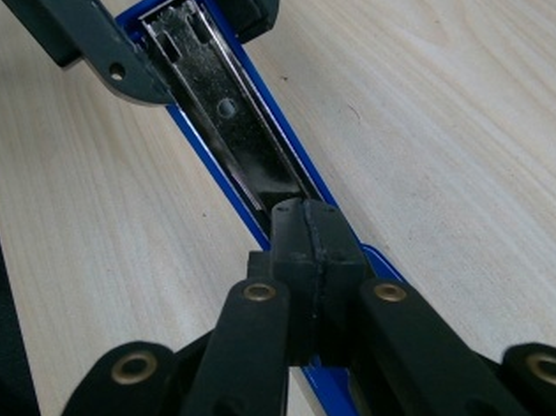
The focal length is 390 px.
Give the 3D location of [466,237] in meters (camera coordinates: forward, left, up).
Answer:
(0.156, -0.076, -0.012)

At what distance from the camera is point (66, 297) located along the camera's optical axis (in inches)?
6.59

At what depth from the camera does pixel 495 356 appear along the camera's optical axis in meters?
0.14

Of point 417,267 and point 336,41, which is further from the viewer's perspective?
point 336,41

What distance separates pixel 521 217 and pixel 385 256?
5.7 centimetres

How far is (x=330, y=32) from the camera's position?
0.21m

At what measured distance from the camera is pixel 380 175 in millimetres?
171

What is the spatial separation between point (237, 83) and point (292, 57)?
0.12m

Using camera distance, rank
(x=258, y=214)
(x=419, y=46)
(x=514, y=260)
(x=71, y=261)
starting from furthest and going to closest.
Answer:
(x=419, y=46)
(x=71, y=261)
(x=514, y=260)
(x=258, y=214)

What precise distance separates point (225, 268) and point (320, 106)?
91 mm

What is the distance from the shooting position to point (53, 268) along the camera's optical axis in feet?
0.57

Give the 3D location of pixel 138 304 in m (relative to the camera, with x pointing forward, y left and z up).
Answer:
(0.162, 0.059, -0.041)

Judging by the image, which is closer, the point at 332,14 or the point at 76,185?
the point at 76,185

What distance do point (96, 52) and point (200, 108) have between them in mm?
25

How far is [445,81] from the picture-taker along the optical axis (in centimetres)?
18.5

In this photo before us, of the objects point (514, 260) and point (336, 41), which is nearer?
point (514, 260)

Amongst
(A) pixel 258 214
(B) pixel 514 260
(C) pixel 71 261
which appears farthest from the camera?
(C) pixel 71 261

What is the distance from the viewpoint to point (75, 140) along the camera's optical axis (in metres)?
0.20

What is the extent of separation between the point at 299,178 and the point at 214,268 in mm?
81

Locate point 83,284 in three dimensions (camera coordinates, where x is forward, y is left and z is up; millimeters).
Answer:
(168, 87, -34)

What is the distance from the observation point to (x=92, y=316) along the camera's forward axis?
0.16 m

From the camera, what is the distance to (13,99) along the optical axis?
217mm

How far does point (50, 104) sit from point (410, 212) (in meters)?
0.20
